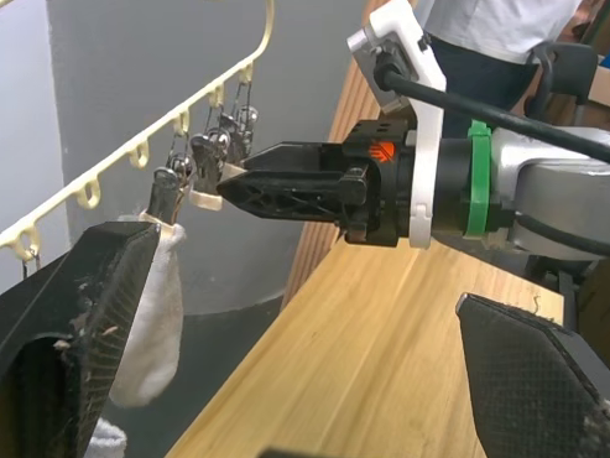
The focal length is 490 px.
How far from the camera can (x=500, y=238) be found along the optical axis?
23.1cm

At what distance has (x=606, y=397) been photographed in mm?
65

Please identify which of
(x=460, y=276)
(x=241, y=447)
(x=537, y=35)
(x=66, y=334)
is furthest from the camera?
(x=537, y=35)

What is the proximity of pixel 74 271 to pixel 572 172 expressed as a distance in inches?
8.05

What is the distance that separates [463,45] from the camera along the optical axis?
3.434 ft

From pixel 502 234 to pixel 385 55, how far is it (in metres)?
0.100

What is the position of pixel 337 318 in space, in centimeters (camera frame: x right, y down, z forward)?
(3.4, 9.8, 53.0)

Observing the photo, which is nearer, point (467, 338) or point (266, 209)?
point (467, 338)

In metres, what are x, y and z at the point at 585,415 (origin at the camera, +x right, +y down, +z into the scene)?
(0.038, 0.025, 0.065)

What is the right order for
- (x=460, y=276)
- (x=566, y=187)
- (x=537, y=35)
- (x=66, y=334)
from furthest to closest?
(x=537, y=35) > (x=460, y=276) > (x=566, y=187) > (x=66, y=334)

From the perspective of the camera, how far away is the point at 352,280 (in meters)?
0.587

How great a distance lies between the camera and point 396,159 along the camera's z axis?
0.726 ft

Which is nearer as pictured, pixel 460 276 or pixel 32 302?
pixel 32 302

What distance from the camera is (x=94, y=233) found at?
79 mm

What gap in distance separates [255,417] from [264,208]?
0.237 m

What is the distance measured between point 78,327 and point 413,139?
0.614 ft

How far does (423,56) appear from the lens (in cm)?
20.0

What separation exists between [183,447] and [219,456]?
29 millimetres

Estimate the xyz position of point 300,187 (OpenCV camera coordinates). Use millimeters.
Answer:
(-3, -19, 226)

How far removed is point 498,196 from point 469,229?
0.019m

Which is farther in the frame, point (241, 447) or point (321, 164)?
point (241, 447)

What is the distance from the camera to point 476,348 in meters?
0.097

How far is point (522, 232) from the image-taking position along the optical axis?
22.7 centimetres
